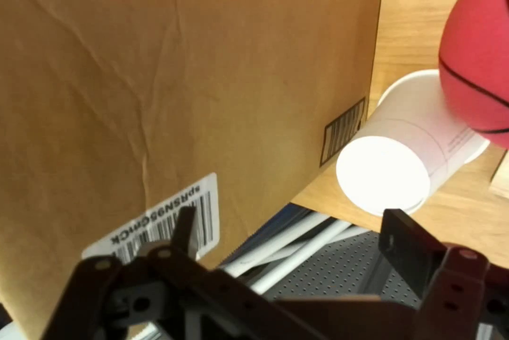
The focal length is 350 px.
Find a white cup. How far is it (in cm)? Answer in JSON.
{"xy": [412, 145], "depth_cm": 21.2}
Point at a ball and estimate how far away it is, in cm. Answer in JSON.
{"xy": [481, 51], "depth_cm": 19.7}
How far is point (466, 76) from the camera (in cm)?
21.4
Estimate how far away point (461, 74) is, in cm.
21.7
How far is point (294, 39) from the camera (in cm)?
20.9
